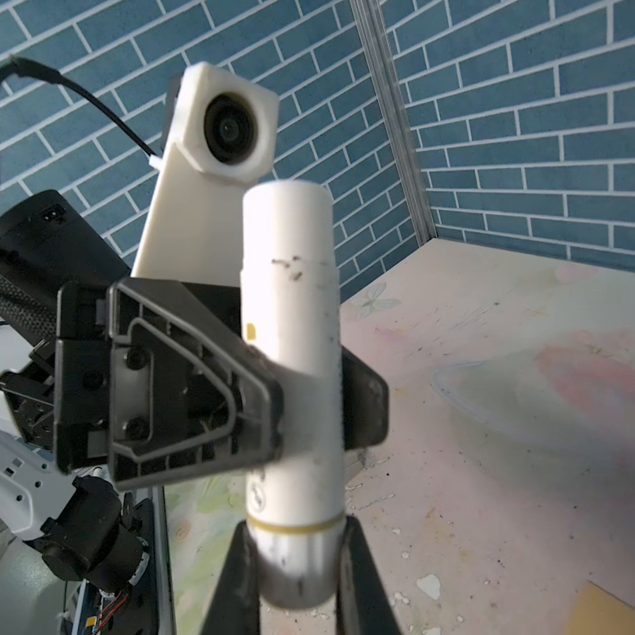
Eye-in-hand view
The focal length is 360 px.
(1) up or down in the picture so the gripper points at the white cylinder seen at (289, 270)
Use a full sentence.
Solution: For pointing at the white cylinder seen at (289, 270), the required shift in the wrist image is up.
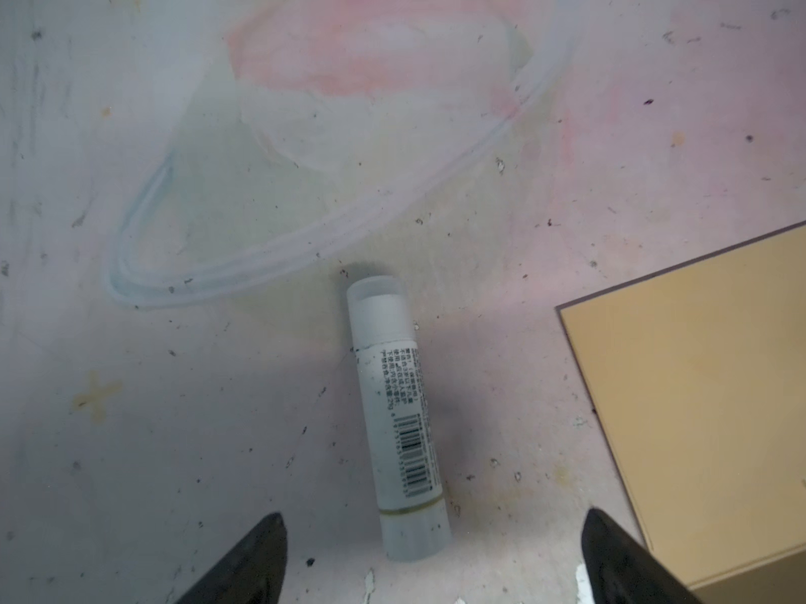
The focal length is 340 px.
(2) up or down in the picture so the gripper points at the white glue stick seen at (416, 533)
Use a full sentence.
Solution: For pointing at the white glue stick, the required shift in the wrist image is down.
